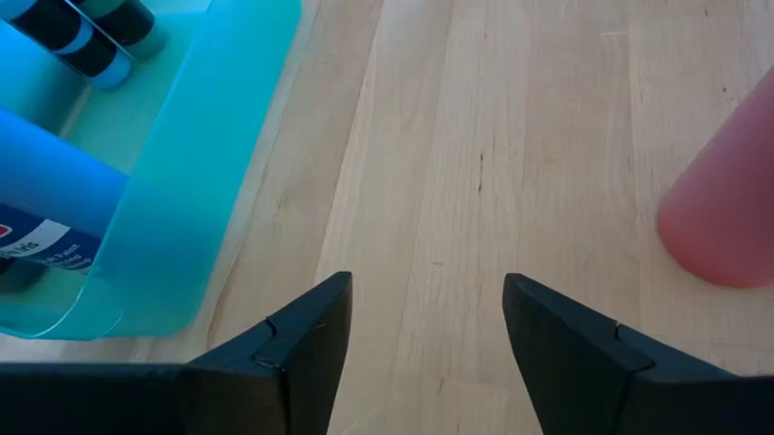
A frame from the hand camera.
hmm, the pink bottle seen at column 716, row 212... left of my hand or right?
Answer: Right
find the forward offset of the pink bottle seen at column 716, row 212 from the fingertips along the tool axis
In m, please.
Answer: About 0.021 metres
